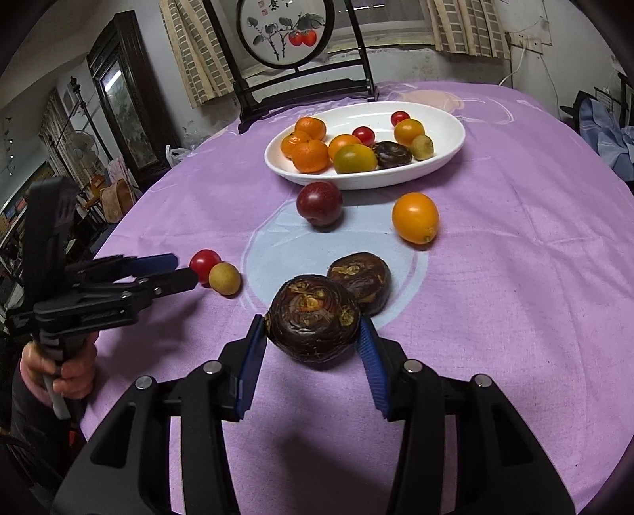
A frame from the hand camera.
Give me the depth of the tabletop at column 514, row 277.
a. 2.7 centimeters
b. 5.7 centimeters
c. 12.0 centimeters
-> c
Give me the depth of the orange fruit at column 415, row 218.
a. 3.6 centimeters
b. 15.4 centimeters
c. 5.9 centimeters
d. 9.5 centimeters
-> b
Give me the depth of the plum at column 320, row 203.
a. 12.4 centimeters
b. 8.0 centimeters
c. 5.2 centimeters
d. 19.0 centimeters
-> d
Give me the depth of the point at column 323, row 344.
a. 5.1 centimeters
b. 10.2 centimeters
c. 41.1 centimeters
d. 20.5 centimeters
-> b
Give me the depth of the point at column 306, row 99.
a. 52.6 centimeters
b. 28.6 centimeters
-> a
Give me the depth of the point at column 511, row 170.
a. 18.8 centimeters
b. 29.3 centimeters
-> a
